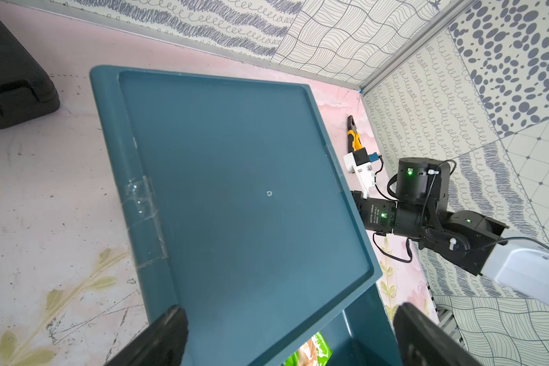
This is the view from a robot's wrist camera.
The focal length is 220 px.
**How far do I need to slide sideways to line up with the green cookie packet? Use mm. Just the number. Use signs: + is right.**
13

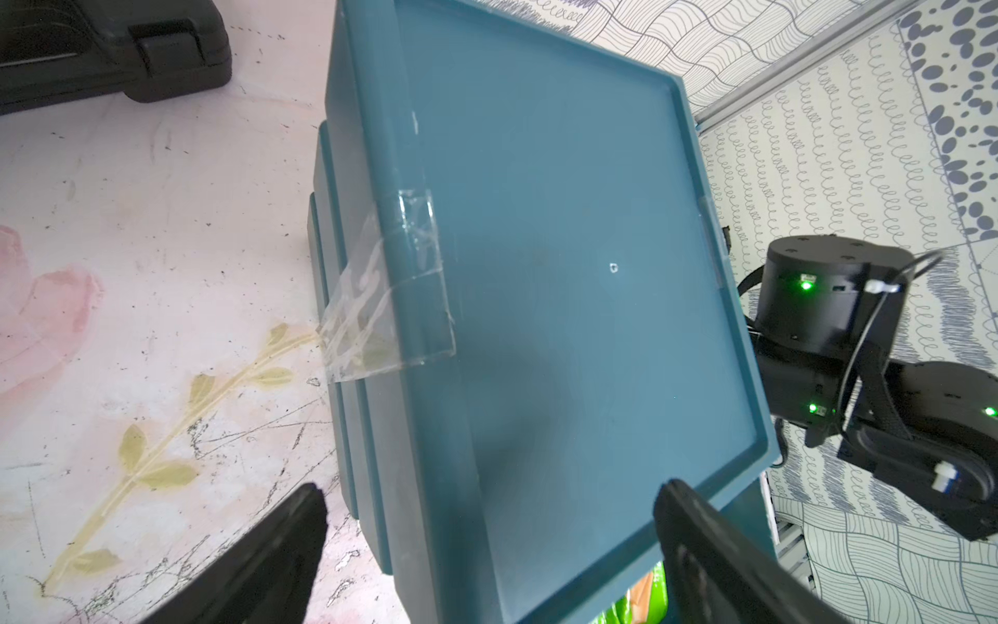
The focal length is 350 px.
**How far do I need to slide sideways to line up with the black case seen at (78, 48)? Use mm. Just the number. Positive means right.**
-253

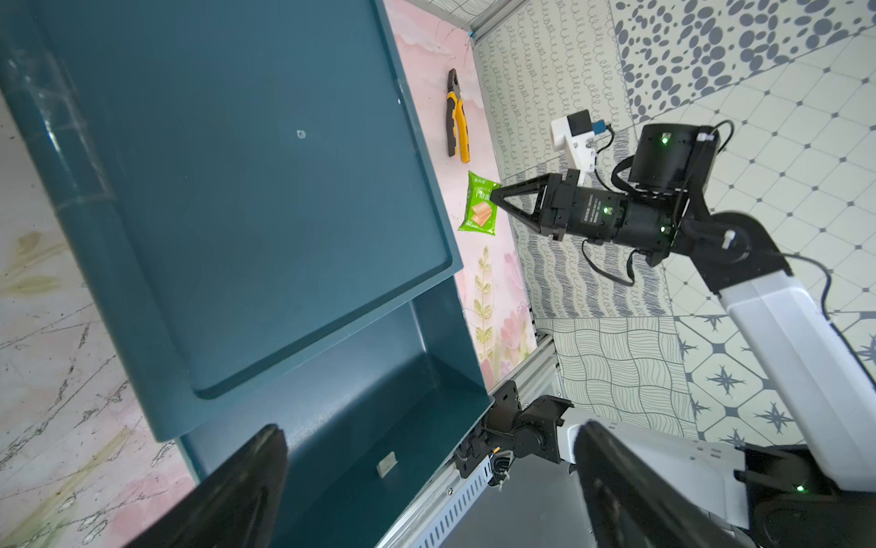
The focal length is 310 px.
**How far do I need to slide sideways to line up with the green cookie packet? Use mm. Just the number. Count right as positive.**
77

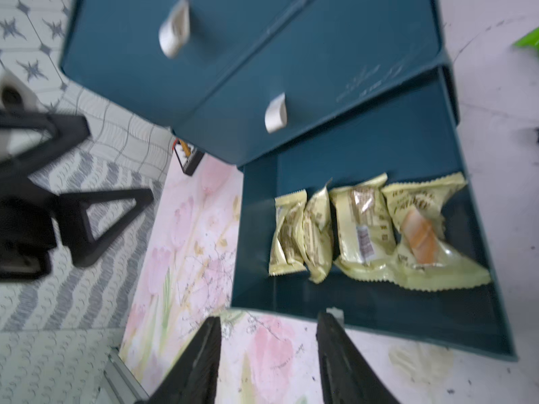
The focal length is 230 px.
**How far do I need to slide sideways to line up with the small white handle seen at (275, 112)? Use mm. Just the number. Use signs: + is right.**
5

